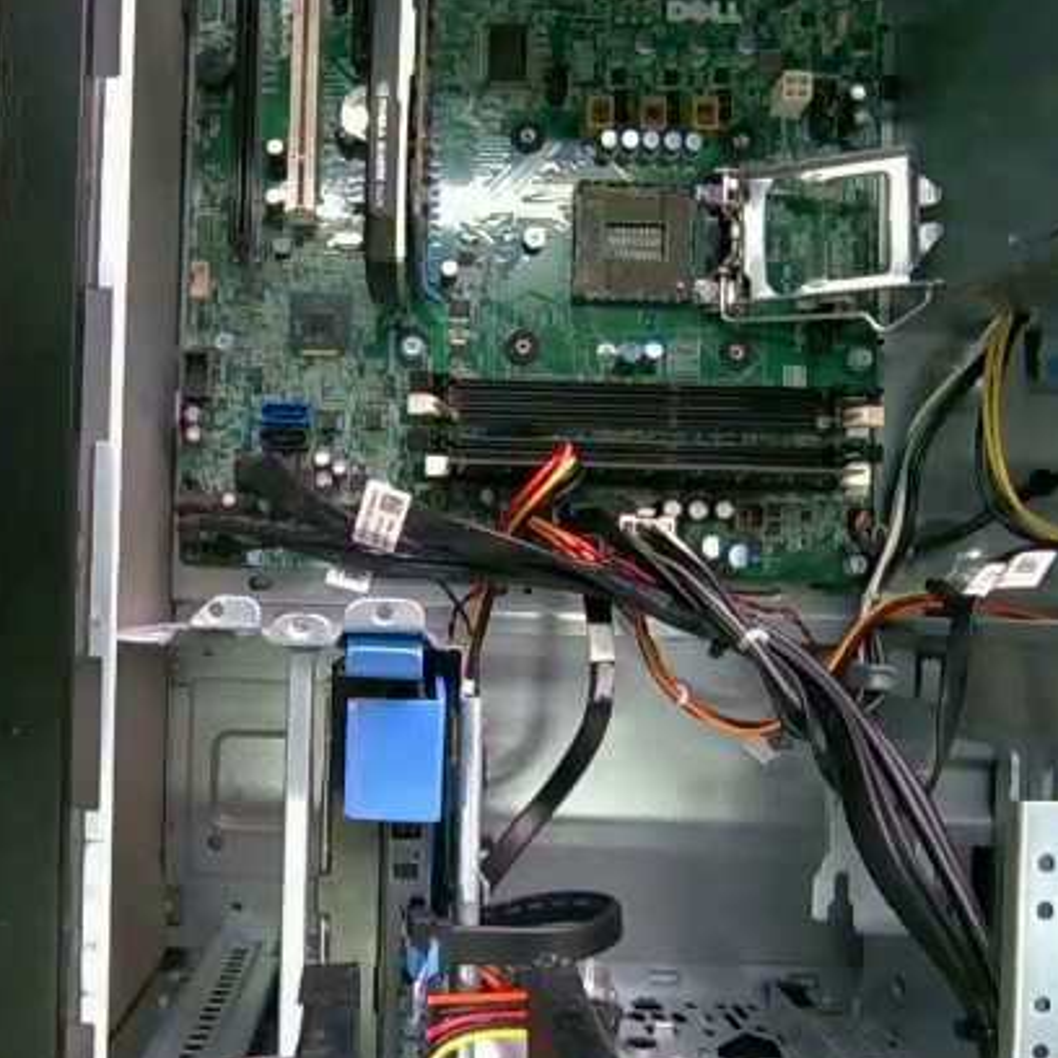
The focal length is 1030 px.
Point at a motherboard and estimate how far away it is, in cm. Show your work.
Pixel: (465, 242)
Edge pixels: (188, 260), (839, 278)
Size in pixels = √((839 − 188)² + (278 − 260)²) = 651 px
True size ≈ 22.7 cm
Depth = focal length × true size ÷ size in pixels = 1030 × 22.7 ÷ 651 = 35.9 cm
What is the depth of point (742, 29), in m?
0.36
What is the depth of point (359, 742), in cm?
22.1
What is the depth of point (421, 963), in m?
0.22
